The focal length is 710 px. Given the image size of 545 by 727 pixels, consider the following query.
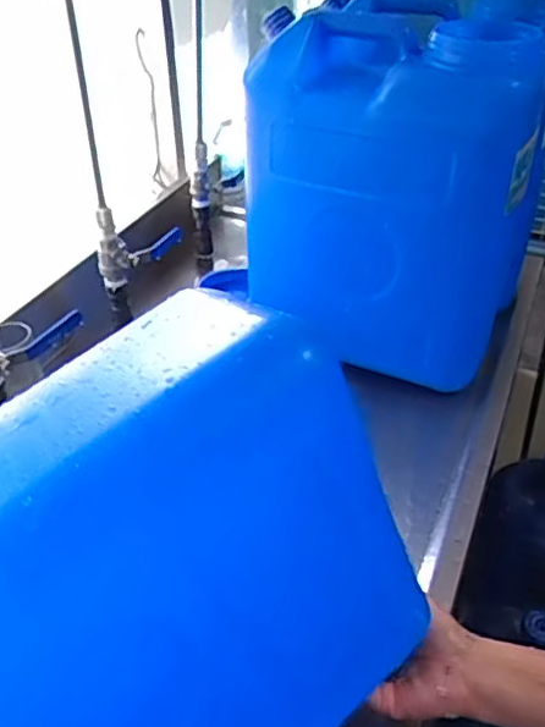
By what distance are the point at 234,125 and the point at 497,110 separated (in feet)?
2.154

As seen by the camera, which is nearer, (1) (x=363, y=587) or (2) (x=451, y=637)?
(1) (x=363, y=587)

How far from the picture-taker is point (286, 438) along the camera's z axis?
1.419 ft

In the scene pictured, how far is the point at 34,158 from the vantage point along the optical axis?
3.070ft

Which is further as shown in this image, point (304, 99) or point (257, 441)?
point (304, 99)

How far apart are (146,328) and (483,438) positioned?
0.535 meters

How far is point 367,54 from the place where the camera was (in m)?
0.808

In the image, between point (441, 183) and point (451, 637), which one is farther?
point (441, 183)

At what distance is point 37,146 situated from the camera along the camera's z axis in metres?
0.921

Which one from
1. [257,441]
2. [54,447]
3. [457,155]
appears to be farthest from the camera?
[457,155]

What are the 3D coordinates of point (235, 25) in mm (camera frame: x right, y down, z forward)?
(-75, -686, 1434)

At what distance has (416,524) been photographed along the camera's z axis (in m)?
0.754

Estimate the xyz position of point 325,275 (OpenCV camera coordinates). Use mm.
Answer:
(66, -109, 879)

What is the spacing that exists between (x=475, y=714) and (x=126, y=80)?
1101 millimetres

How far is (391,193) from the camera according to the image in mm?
785

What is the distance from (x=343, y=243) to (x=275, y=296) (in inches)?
5.23

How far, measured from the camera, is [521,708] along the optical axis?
0.502 m

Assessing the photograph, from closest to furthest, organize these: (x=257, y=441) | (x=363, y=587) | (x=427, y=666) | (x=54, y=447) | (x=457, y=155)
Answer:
(x=54, y=447) < (x=257, y=441) < (x=363, y=587) < (x=427, y=666) < (x=457, y=155)

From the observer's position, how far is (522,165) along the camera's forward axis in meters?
0.762

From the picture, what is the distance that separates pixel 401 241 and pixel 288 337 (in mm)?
476

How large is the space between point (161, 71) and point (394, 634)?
0.995 meters

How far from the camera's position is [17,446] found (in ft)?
1.261

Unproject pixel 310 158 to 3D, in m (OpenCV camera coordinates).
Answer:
(0.044, -0.234, 0.804)
